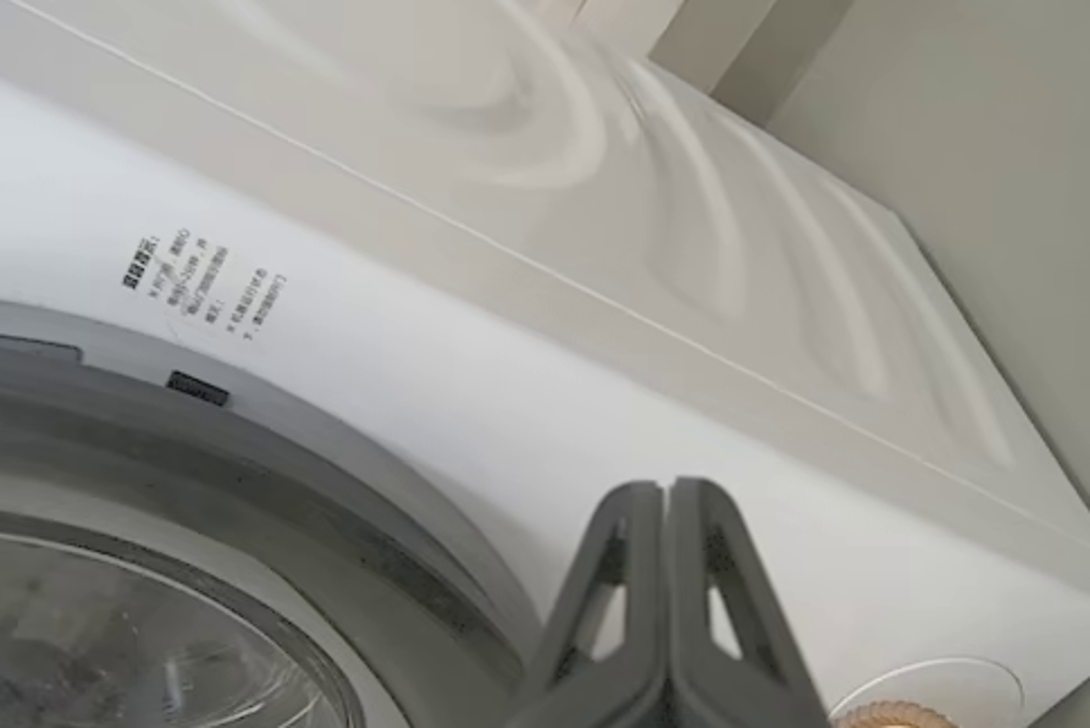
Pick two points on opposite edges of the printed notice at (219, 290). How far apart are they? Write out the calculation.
Real size ≈ 5.1 cm
Edge pixels: (135, 249), (272, 317)
Size in pixels = √((272 - 135)² + (317 - 249)²) = 153 px
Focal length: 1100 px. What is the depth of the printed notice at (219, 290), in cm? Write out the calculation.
Depth = focal length · real size / size in pixels = 1100 · 5.1 / 153 = 36.7 cm
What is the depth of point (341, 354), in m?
0.404
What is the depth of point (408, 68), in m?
0.493
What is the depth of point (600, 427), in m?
0.433
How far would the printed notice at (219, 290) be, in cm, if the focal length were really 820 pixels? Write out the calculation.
Depth = focal length · real size / size in pixels = 820 · 5.1 / 153 = 27.3 cm
